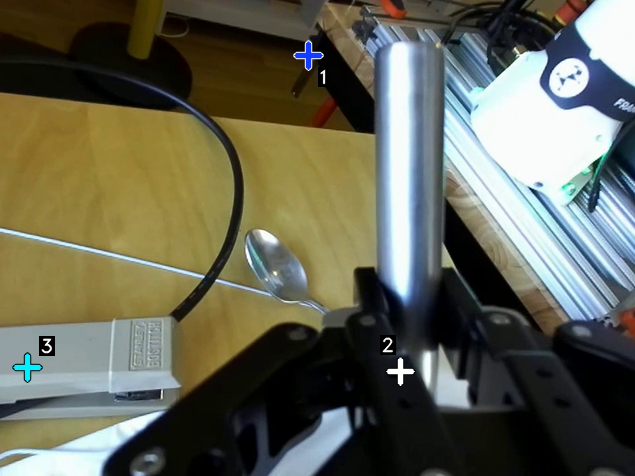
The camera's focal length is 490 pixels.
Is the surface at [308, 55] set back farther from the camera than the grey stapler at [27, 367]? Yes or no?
Yes.
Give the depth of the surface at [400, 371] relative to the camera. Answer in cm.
Approx. 9.8 centimeters.
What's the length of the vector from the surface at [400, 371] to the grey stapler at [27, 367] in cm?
Approx. 19.2 centimeters.
